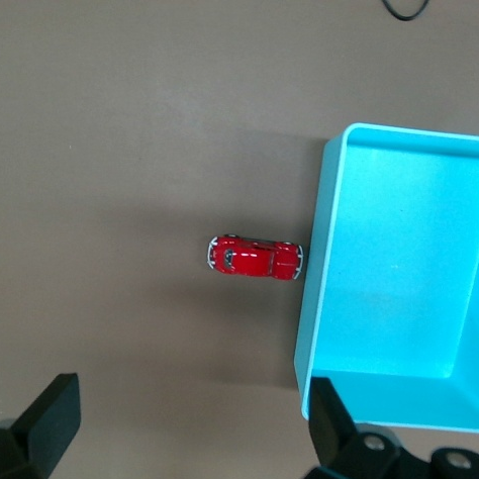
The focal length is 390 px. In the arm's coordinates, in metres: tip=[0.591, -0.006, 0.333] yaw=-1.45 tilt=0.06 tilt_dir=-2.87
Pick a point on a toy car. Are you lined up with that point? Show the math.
Toy car: at (233, 255)
Going straight down, the gripper lands at: (210, 248)
Offset right in the image ≈ 0.029 m
Offset up in the image ≈ -0.005 m
Image right, in the arm's axes = (cos(yaw), sin(yaw)) = (cos(-1.45), sin(-1.45)) = (0.121, -0.993)
Image up, in the arm's axes = (-sin(yaw), cos(yaw)) = (0.993, 0.121)
Move = offset right × image right + offset up × image up = 0.029 × (0.121, -0.993) + (-0.005) × (0.993, 0.121) = (-0.001, -0.029) m
New position = tip + move = (0.591, -0.006) + (-0.001, -0.029) = (0.590, -0.035) m
Distance to move = √((-0.001)² + (-0.029)²) = 0.029 m
Lined up (within 0.02 m)? 0.029 ≥ 0.02, so no
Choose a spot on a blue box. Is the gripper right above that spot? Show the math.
Blue box: at (421, 315)
Going straight down, the gripper lands at: (210, 248)
Offset right in the image ≈ 0.279 m
Offset up in the image ≈ -0.098 m
Image right, in the arm's axes = (cos(yaw), sin(yaw)) = (cos(-1.45), sin(-1.45)) = (0.121, -0.993)
Image up, in the arm's axes = (-sin(yaw), cos(yaw)) = (0.993, 0.121)
Move = offset right × image right + offset up × image up = 0.279 × (0.121, -0.993) + (-0.098) × (0.993, 0.121) = (-0.064, -0.289) m
New position = tip + move = (0.591, -0.006) + (-0.064, -0.289) = (0.527, -0.295) m
Distance to move = √((-0.064)² + (-0.289)²) = 0.296 m
Lined up (within 0.02 m)? 0.296 ≥ 0.02, so no
